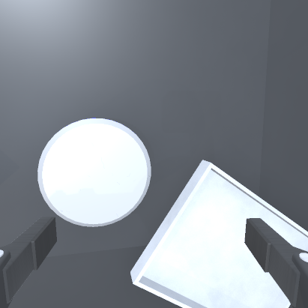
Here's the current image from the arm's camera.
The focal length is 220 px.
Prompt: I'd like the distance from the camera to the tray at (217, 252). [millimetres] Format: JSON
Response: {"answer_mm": 242}

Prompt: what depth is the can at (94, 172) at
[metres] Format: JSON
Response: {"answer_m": 0.166}

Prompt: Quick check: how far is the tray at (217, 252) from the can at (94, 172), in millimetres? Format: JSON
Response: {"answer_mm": 163}

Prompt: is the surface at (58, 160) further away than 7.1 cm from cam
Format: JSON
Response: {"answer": true}

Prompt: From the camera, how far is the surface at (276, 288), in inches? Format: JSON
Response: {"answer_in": 10.6}

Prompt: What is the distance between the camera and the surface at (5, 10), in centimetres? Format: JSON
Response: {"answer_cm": 16.5}

